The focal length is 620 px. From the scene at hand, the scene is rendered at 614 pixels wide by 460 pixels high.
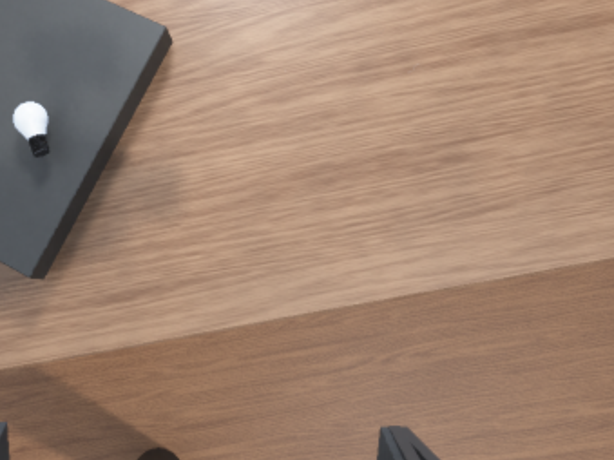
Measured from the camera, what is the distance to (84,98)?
0.405m

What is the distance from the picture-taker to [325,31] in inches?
17.54

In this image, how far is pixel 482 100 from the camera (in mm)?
444

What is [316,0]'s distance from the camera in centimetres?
44.8

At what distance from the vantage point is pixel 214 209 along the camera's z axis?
1.404ft

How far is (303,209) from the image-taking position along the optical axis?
43.1 centimetres

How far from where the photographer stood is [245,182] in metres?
0.431

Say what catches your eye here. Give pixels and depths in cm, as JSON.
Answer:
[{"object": "bulb", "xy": [33, 127], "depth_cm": 38.2}]

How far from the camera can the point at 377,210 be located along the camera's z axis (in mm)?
433
